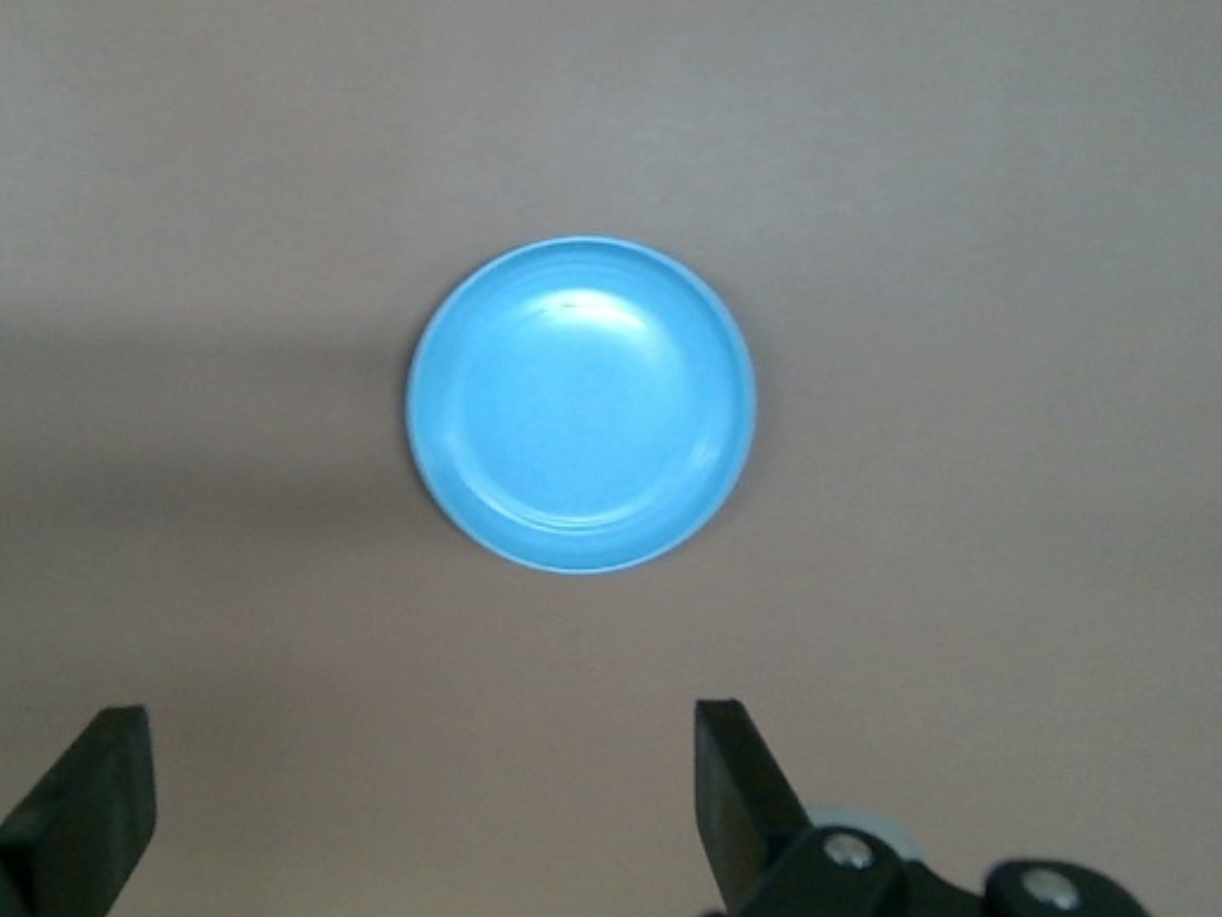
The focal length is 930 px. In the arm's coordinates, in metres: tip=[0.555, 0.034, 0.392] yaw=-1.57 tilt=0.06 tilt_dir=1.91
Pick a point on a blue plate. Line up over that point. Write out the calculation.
Blue plate: pixel (584, 382)
Going straight down, the gripper lands at: (497, 392)
Gap right in the image ≈ 0.052 m
Gap up in the image ≈ 0.006 m
Image right, in the arm's axes = (cos(yaw), sin(yaw)) = (cos(-1.57), sin(-1.57)) = (0.001, -1.000)
Image up, in the arm's axes = (-sin(yaw), cos(yaw)) = (1.000, 0.001)
Move = gap right × image right + gap up × image up = 0.052 × (0.001, -1.000) + 0.006 × (1.000, 0.001) = (0.006, -0.052) m
Goal = tip + move = (0.555, 0.034) + (0.006, -0.052) = (0.561, -0.018) m
Distance to move = √(0.006² + (-0.052)²) = 0.052 m
Lined up before the move (within 0.02 m)? 0.052 ≥ 0.02, so no
